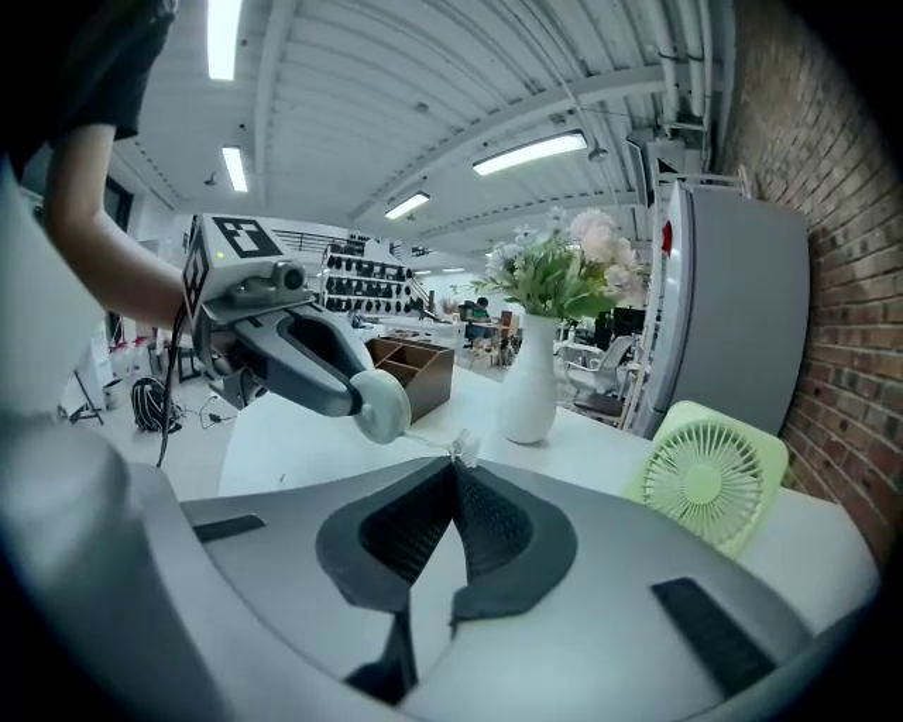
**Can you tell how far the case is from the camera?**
Close to 5.0 in.

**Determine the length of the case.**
Looks like 1.8 in.

